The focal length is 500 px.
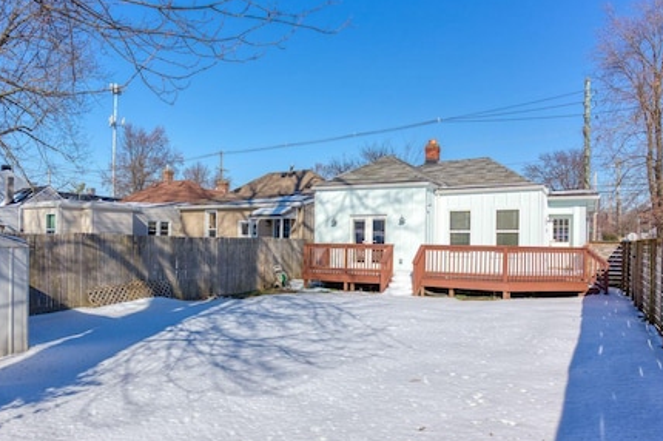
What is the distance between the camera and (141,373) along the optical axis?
5.41 m

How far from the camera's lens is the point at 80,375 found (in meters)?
5.31

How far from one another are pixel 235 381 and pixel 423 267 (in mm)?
10499

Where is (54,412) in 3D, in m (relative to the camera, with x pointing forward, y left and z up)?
(4.05, 2.43, -1.69)

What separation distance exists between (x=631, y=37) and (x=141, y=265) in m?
17.3

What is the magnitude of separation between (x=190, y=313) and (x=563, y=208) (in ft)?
42.8

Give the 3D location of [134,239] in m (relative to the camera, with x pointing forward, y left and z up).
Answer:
(12.43, 5.12, -0.50)

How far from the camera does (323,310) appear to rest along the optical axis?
35.5ft

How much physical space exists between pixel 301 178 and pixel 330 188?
8963 millimetres

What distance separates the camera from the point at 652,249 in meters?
9.14

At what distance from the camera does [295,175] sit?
91.7 feet

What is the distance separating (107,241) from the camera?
38.0ft

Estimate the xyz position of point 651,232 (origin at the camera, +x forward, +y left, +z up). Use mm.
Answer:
(20753, -12103, -508)

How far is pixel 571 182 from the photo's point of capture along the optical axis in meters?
50.4

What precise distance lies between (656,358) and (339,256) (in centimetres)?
1055

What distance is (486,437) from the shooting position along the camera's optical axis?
13.2 feet

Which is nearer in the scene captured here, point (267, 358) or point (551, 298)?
point (267, 358)

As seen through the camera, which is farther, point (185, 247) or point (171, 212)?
point (171, 212)

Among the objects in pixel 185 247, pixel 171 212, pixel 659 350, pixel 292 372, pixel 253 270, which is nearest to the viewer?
pixel 292 372

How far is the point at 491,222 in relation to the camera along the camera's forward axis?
17431 millimetres

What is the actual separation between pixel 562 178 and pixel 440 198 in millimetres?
37319

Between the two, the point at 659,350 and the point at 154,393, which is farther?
the point at 659,350

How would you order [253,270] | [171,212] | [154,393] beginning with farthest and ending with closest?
[171,212], [253,270], [154,393]
